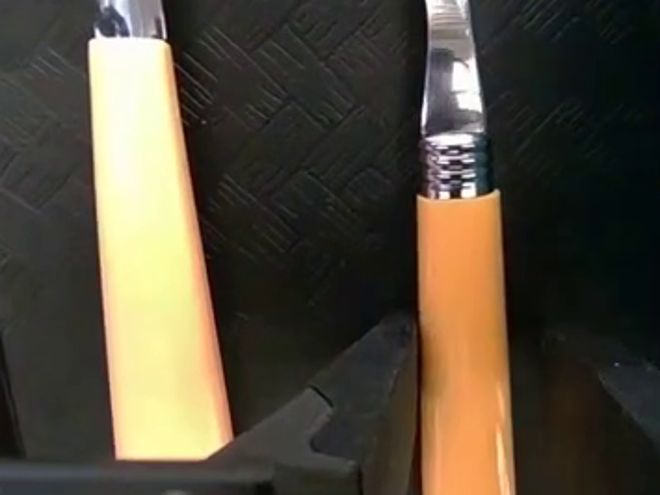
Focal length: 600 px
What's the z-distance of the fork @ (147, 267) from the camera? 94 millimetres
Check: point (350, 337) nearer than 200 millimetres to camera? Answer yes or no. yes
From this vantage point, how far off is the spoon @ (462, 322)? 89 millimetres
Is the separation between point (580, 125) and the camera under 74 millimetres? Answer yes or no. no
